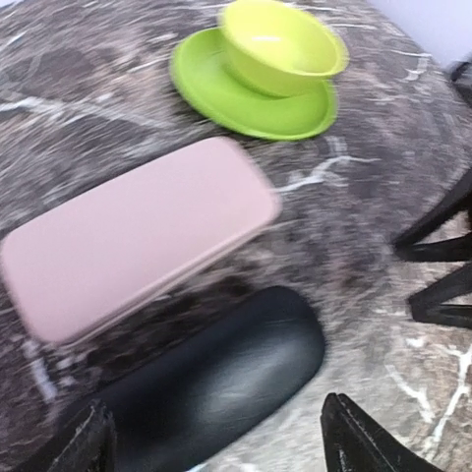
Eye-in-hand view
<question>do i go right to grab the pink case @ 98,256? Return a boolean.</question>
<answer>False</answer>
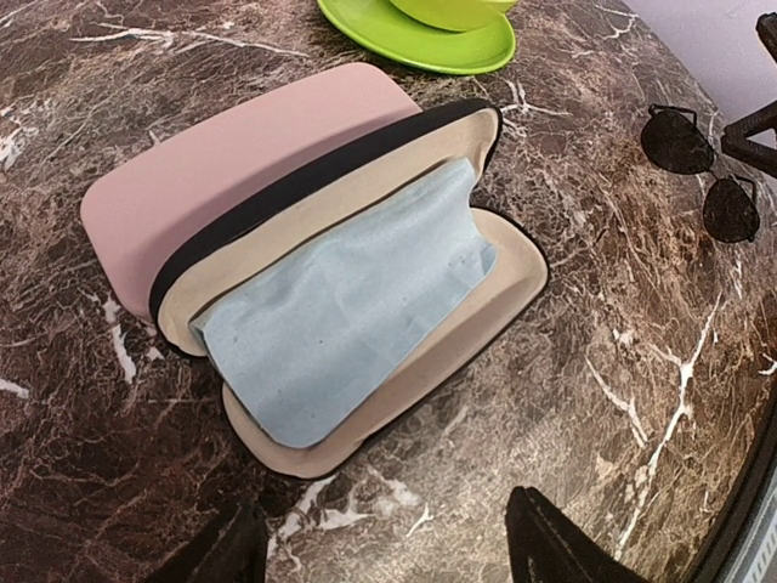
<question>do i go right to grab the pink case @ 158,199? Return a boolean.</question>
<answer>False</answer>
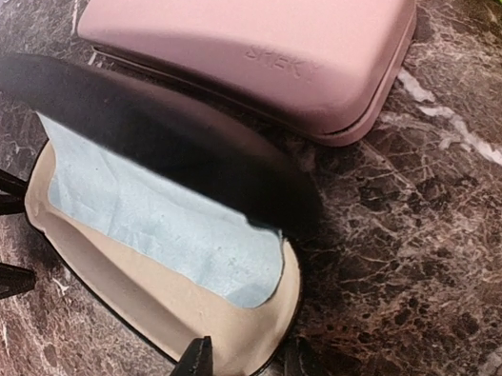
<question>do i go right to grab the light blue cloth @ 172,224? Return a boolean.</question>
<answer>False</answer>
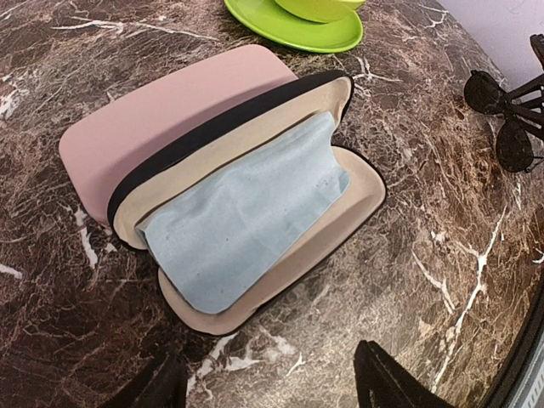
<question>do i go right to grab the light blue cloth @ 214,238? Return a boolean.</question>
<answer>False</answer>
